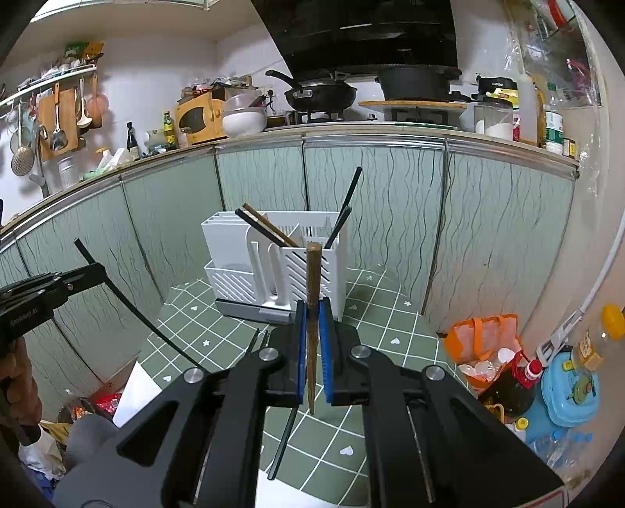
### Check whether the surface at (495, 115) lies at a greater depth than the surface at (133, 406). Write 1 for yes and 0 for no.
1

### How far away does the surface at (432, 255) sit from the point where this was shot?
Looks like 68.2 centimetres.

### In this image, is the surface at (279, 106) over 82 centimetres away from the camera? Write 1 for yes and 0 for no.
1

